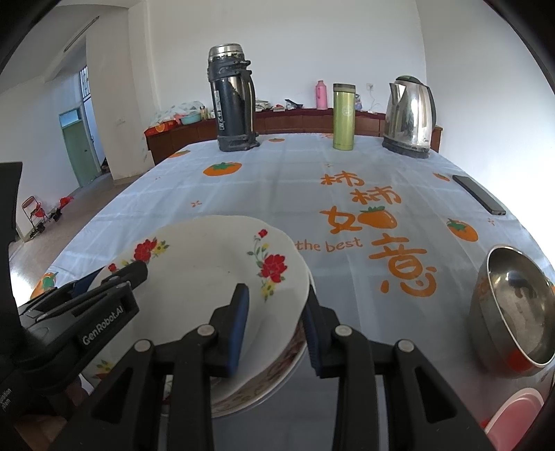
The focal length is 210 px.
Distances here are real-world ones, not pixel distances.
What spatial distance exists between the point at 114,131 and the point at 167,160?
10.938ft

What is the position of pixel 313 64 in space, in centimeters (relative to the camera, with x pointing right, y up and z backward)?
(48.5, 197.8, -178.8)

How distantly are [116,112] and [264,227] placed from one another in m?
3.862

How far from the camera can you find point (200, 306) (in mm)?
151

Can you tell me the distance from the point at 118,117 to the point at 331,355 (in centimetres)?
391.5

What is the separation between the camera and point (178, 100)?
2236 millimetres

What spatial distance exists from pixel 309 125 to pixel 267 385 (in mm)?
2279

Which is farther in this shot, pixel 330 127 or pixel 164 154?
pixel 164 154

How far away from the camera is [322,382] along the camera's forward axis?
0.114 meters

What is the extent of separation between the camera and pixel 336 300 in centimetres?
16.6

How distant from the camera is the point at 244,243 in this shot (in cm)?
16.9

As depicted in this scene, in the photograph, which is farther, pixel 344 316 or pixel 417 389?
pixel 344 316

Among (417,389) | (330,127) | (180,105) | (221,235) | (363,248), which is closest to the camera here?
(417,389)

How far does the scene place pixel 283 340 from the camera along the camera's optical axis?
0.298 feet

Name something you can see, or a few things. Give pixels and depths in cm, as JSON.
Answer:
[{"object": "plate", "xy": [208, 274], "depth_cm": 17.1}]

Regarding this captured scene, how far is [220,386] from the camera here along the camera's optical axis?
0.072 metres

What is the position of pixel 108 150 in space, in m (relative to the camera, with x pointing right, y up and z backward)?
(-2.925, 1.570, -2.755)

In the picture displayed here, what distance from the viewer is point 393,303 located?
0.506ft
